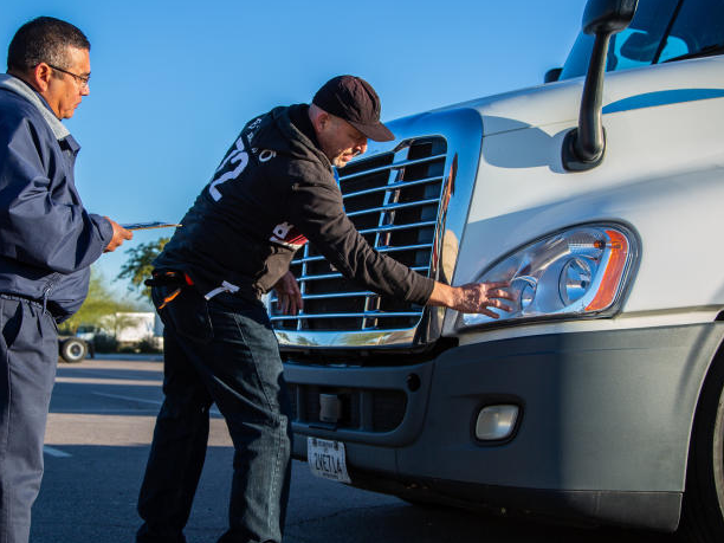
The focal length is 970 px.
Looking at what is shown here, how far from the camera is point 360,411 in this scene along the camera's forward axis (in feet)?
12.0

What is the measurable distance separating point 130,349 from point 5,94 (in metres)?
47.6

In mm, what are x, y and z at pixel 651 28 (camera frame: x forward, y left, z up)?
(4851, -1432, 1202)

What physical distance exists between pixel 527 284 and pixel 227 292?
3.52ft

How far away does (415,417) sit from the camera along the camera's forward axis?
3401 mm

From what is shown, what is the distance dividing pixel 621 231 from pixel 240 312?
1.36 metres

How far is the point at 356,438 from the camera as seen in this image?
11.9ft

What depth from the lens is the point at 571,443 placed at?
3.10 m

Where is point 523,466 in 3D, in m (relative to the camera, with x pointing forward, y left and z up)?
(3.15, -0.52, -0.63)

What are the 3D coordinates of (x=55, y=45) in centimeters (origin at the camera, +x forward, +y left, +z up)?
(300, 96, 71)

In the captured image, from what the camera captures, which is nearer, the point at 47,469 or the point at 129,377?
the point at 47,469

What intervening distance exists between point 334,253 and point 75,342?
90.2 feet

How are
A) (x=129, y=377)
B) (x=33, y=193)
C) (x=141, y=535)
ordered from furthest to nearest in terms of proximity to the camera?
(x=129, y=377) > (x=141, y=535) > (x=33, y=193)

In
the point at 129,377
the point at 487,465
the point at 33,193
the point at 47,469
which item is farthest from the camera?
the point at 129,377

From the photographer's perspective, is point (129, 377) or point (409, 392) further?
point (129, 377)

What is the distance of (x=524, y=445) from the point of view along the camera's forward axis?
3.14m

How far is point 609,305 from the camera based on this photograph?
3.14m

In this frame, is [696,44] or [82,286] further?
[696,44]

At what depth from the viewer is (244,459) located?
3.43m

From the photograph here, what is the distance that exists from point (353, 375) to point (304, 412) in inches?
15.9

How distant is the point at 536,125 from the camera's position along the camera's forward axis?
3.63m

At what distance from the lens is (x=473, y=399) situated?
328 centimetres

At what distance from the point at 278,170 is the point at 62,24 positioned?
86 centimetres
